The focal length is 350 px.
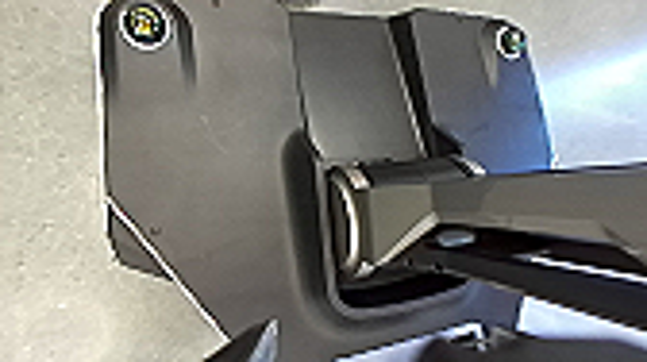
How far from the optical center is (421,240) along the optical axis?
0.971 feet

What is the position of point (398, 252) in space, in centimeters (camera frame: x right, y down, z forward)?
(6.7, 6.3, 31.0)

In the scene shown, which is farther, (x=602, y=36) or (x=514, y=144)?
(x=602, y=36)

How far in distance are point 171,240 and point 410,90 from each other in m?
0.39

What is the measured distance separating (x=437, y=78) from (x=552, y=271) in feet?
1.26

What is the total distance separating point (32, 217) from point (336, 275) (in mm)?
565

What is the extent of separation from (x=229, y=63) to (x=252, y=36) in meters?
0.05

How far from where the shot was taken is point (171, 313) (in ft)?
2.19

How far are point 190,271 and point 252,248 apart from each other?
68 mm

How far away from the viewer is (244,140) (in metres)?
0.41

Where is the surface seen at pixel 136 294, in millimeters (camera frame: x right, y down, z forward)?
(-348, 213, 651)

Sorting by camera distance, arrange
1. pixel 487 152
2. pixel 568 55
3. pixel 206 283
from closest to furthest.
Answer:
pixel 206 283
pixel 487 152
pixel 568 55

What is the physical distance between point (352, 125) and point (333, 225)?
175mm

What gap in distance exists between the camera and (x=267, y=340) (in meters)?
0.11

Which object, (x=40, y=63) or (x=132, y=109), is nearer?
(x=132, y=109)

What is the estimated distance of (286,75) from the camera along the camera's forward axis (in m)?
0.44

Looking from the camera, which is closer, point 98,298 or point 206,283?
point 206,283

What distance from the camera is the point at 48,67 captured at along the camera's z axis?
614 mm

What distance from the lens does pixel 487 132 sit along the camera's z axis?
0.54 meters

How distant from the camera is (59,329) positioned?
24.13 inches

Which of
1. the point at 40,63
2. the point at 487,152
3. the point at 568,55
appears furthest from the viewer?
the point at 568,55

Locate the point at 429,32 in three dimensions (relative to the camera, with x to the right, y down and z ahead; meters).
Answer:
(0.163, -0.228, 0.537)

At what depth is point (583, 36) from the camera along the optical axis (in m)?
1.07
